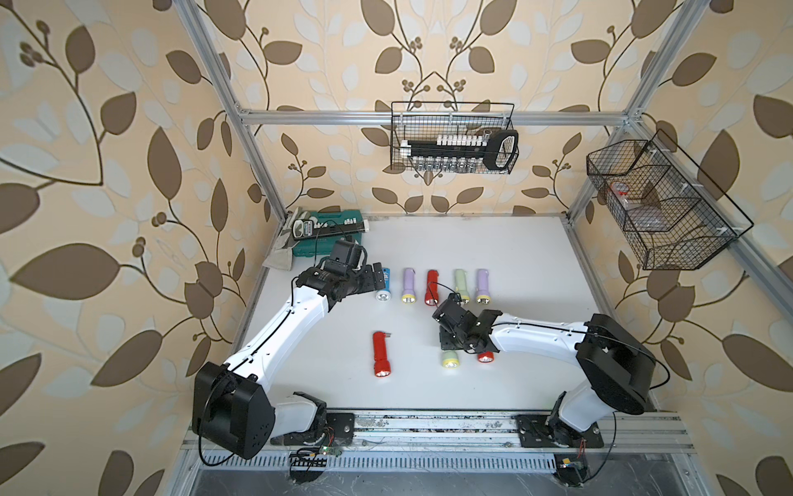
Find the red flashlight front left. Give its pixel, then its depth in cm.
(382, 367), 82.4 cm
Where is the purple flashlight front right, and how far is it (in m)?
(483, 296), 0.961 m
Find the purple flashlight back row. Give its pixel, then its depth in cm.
(409, 296), 96.8 cm
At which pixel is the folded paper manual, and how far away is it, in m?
(281, 258), 1.093 m
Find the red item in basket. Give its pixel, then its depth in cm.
(621, 190), 81.6 cm
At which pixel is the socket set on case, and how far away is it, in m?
(300, 229), 1.096 m
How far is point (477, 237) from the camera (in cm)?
122.4
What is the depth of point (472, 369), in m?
0.864
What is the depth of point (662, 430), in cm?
76.7
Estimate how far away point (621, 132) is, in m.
0.945
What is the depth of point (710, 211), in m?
0.657
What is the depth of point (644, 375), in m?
0.457
